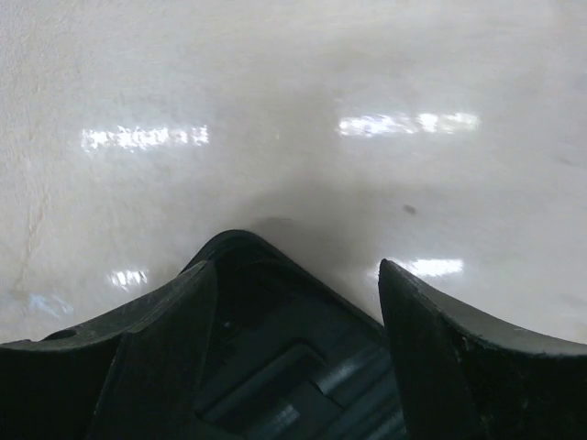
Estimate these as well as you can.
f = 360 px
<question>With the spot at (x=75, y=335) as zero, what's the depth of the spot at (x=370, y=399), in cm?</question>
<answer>12.5</answer>
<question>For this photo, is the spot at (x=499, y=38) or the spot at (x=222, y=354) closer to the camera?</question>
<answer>spot at (x=499, y=38)</answer>
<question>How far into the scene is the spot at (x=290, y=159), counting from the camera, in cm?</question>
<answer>17.8</answer>
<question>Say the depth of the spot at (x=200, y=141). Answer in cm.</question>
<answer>17.7</answer>
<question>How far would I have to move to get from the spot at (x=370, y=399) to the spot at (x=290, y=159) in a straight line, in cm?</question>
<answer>13.8</answer>
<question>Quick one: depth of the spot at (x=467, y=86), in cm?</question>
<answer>16.9</answer>
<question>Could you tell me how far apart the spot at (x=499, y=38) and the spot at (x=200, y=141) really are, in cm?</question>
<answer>14.8</answer>
